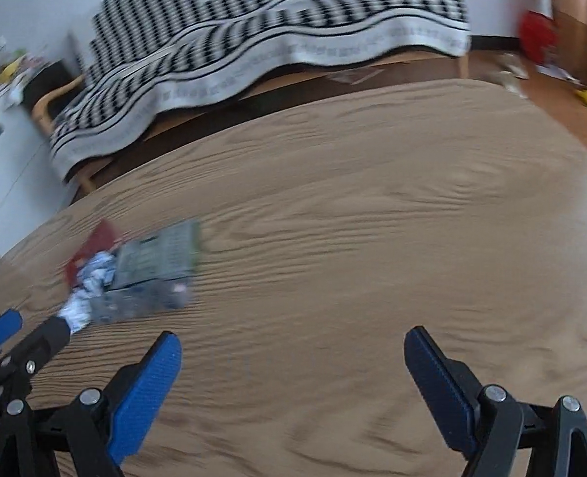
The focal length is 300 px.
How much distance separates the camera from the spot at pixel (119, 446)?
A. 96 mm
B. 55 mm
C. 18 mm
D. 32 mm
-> B.
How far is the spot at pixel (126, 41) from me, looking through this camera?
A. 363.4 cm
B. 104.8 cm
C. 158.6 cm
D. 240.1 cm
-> B.
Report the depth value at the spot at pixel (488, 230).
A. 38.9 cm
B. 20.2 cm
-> B.
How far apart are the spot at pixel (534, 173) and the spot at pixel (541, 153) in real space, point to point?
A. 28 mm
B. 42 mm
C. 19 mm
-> B.
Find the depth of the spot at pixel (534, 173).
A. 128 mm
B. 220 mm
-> B.
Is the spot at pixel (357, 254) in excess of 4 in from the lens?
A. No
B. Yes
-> B.
